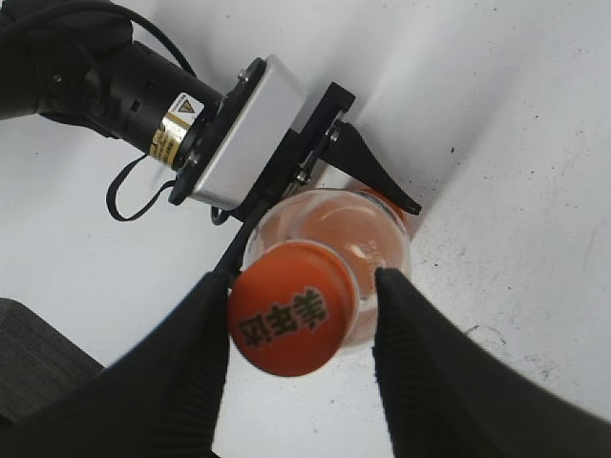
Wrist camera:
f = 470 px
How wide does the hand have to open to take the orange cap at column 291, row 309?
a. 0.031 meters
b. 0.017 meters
a
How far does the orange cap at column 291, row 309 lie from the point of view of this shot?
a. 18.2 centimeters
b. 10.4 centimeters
b
